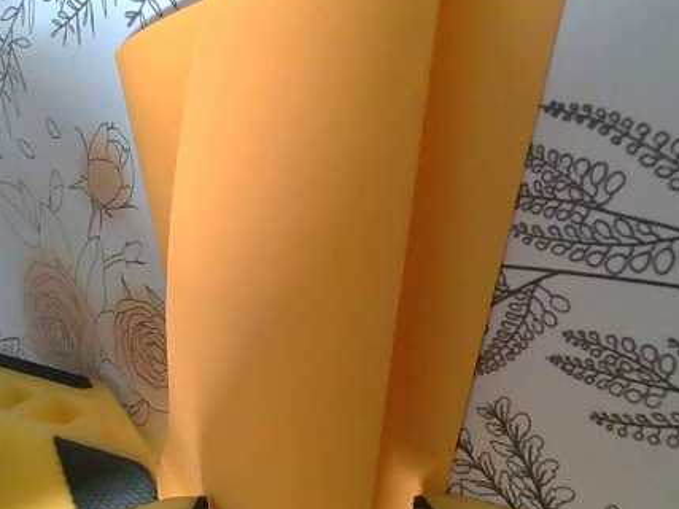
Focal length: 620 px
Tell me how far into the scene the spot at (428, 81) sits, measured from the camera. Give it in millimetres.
72 millimeters
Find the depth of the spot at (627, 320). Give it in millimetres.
67 millimeters
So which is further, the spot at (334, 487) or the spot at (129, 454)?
the spot at (129, 454)
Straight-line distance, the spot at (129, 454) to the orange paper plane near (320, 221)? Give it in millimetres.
71 millimeters
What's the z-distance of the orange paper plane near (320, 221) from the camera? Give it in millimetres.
77 millimeters
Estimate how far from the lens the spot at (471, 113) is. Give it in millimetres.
72 millimeters
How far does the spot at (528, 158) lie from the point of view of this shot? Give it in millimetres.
70 millimeters
